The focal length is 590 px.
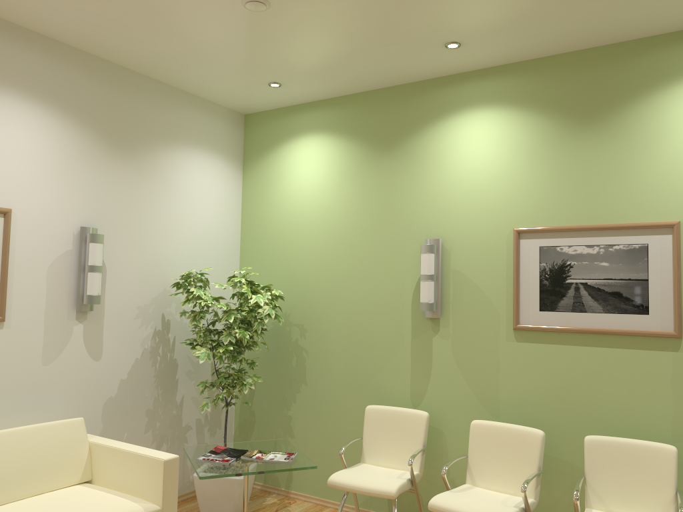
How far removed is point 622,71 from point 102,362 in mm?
4017

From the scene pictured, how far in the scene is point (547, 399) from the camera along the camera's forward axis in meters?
3.88

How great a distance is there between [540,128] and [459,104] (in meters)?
0.64

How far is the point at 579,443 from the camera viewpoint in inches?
148

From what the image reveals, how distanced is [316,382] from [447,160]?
2074 millimetres

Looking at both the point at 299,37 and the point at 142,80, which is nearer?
the point at 299,37

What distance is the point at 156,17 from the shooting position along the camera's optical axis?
3601mm

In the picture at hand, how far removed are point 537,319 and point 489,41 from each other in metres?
1.85

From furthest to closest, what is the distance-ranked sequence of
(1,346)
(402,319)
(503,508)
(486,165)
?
(402,319)
(486,165)
(1,346)
(503,508)

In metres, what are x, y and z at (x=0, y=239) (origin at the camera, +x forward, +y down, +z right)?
(3.62, -0.10, -2.09)

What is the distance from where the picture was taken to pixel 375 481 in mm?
3806

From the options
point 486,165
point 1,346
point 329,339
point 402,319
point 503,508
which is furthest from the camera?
point 329,339

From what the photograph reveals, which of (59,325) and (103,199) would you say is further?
(103,199)

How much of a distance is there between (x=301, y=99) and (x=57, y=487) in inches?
134

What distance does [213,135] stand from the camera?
5172 millimetres

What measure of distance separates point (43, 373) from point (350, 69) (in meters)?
2.97

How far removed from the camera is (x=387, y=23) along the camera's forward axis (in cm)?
361

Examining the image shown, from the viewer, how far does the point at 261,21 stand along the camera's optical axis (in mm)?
3621

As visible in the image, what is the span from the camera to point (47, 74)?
12.8ft

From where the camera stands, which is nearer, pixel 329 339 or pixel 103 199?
pixel 103 199

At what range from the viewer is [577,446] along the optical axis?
3.76 metres

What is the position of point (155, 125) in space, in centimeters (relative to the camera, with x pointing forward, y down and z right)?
(464, -103, -146)

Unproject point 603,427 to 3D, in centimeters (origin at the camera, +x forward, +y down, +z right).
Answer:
(369, 107, 164)
